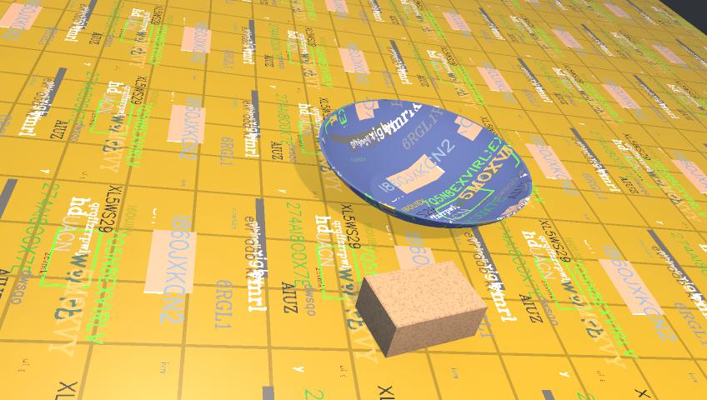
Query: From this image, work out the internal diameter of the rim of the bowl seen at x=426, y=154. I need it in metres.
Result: 0.162
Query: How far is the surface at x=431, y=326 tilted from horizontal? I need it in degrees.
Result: 90
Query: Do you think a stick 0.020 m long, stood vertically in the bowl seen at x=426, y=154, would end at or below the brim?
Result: Yep.
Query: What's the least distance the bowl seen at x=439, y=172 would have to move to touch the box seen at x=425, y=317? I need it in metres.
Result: 0.025
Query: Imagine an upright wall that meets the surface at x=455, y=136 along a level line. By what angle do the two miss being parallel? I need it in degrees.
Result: 48
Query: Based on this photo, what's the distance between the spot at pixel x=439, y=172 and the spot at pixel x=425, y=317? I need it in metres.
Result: 0.196
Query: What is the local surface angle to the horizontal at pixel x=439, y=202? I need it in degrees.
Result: 0
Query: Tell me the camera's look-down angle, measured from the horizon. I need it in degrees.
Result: 35
